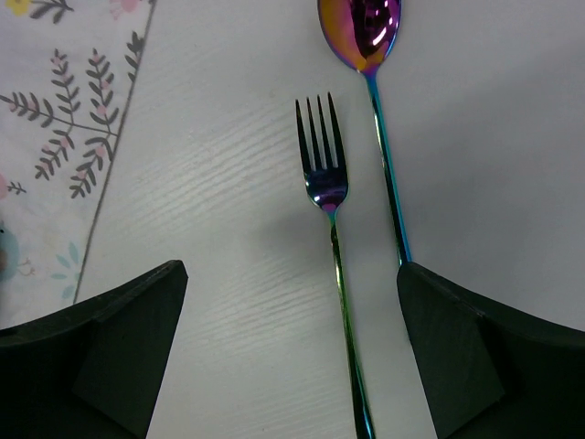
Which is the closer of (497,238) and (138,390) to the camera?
(138,390)

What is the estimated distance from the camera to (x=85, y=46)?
201 millimetres

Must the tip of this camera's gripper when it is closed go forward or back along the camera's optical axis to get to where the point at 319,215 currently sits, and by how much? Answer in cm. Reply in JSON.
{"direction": "forward", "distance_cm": 5.0}

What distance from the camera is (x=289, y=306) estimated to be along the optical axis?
210 millimetres

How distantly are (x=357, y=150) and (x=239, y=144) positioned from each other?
6.5cm

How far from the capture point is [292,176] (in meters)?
0.197

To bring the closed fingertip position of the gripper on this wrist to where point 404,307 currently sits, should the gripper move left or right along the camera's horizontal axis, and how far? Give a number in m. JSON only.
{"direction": "right", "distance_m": 0.044}

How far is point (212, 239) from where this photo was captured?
0.210m

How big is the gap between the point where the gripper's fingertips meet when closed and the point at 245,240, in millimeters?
64

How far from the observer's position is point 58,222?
221 millimetres

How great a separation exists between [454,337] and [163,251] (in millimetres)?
170

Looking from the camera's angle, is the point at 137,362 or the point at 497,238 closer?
the point at 137,362

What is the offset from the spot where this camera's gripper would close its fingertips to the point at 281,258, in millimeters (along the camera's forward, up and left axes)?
(57, -2, 5)

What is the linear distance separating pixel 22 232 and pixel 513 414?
266mm

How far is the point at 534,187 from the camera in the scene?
182 millimetres

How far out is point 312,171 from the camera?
0.193m

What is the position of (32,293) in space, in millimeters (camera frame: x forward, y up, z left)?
(232, -49, 168)

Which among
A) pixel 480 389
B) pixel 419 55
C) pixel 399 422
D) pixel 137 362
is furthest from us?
pixel 399 422

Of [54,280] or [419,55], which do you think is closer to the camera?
[419,55]

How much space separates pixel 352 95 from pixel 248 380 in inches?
6.97

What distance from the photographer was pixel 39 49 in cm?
20.4

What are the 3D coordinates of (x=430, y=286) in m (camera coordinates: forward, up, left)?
(0.112, -0.021, -0.044)

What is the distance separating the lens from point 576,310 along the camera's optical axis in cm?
18.8

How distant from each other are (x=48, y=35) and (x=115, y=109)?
0.056m

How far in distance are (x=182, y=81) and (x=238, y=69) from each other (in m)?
0.032

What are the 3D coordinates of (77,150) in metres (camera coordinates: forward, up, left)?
(0.211, 0.040, 0.126)

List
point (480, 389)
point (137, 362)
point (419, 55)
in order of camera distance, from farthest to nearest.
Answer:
point (419, 55)
point (137, 362)
point (480, 389)
